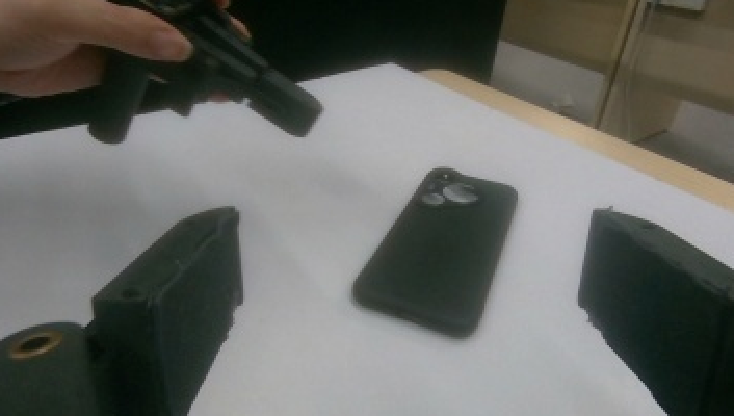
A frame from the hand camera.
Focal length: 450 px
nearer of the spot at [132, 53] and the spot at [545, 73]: The spot at [132, 53].
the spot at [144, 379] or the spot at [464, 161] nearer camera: The spot at [144, 379].
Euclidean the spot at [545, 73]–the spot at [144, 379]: 259.5 cm.
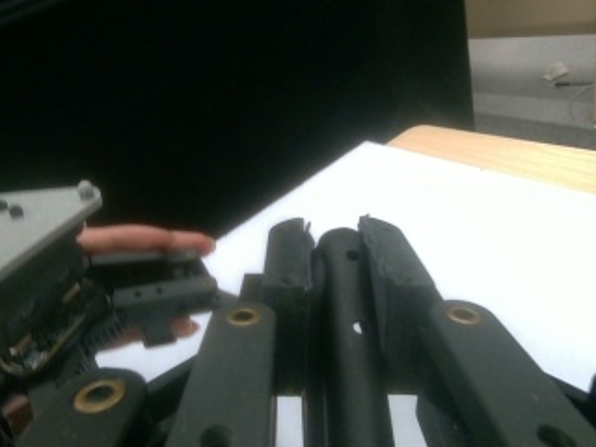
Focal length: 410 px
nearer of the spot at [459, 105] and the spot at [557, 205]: The spot at [557, 205].
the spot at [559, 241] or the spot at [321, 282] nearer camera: The spot at [321, 282].
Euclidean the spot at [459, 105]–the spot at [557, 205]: 114.0 cm.
